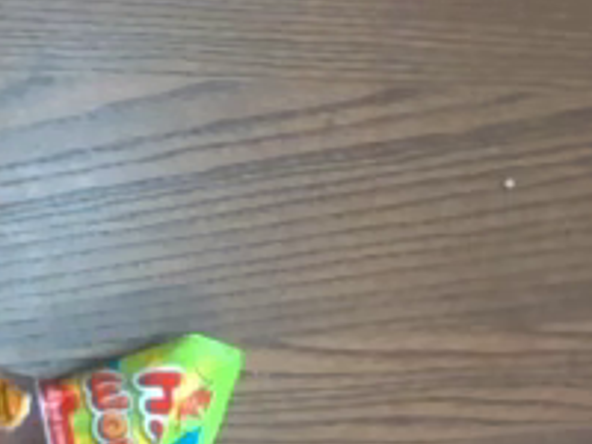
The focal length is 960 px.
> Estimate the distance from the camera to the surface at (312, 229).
0.466 m
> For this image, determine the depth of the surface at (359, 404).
0.469 m
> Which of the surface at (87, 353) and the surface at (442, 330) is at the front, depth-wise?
The surface at (87, 353)
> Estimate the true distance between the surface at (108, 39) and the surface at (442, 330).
0.214 m
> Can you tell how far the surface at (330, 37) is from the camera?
0.482 m
